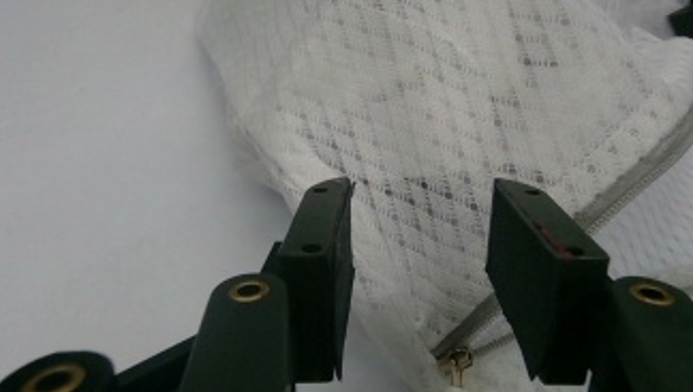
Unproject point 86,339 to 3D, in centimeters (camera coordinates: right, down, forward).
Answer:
(-8.4, 4.6, 15.5)

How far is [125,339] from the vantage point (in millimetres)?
155

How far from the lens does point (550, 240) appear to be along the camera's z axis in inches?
2.99

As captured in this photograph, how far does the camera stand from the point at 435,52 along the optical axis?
0.587 ft

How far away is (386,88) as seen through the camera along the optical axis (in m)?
0.181

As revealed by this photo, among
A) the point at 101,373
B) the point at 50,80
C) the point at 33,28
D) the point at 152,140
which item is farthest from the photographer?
the point at 33,28

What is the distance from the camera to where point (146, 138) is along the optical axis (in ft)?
0.730

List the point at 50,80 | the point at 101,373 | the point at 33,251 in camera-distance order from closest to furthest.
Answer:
the point at 101,373 < the point at 33,251 < the point at 50,80

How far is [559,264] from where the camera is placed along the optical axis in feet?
0.230

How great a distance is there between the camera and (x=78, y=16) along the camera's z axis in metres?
0.311

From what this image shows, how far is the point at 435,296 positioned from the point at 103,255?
12.3cm

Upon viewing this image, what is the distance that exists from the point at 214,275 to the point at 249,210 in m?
0.031

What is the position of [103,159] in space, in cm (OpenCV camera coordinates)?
(-10.8, -1.6, 21.4)

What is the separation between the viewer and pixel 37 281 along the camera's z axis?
17.2 centimetres

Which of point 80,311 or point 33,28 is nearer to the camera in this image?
point 80,311

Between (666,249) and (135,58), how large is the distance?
0.913 ft

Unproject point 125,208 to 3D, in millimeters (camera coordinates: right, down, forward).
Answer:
(-89, 5, 193)

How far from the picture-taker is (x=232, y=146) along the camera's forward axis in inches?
8.26

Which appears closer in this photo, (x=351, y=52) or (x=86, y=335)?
(x=86, y=335)

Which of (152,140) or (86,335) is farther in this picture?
(152,140)

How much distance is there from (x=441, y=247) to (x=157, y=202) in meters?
0.116

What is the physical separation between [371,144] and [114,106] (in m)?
0.143

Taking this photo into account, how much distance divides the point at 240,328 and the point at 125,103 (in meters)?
0.214
